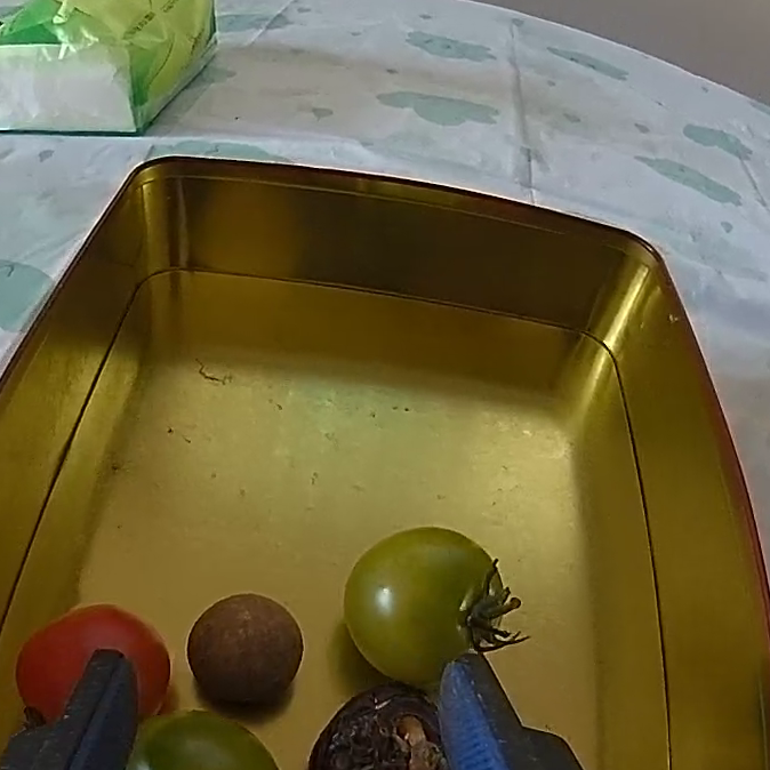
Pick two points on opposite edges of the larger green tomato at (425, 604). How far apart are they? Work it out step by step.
Physical size ≈ 3.6 cm
Endpoints: (353, 643), (497, 567)
Apparent size = sqrt((497 - 353)^2 + (643 - 567)^2) = 163 px
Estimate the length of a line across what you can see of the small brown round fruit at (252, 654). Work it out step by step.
Physical size ≈ 2.6 cm
Endpoints: (186, 654), (303, 654)
Apparent size = 303 - 186 = 117 px
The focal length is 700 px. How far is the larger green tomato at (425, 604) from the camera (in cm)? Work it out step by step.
Distance = focal length * physical size / apparent size = 700 * 3.6 / 163 = 15.5 cm
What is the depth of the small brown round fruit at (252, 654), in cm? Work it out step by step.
Distance = focal length * physical size / apparent size = 700 * 2.6 / 117 = 15.6 cm
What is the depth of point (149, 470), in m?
0.197
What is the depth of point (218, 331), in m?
0.229
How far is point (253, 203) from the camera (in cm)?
21.9
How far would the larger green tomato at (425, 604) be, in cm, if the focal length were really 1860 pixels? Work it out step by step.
Distance = focal length * physical size / apparent size = 1860 * 3.6 / 163 = 41.1 cm
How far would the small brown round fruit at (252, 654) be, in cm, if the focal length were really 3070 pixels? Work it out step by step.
Distance = focal length * physical size / apparent size = 3070 * 2.6 / 117 = 68.2 cm
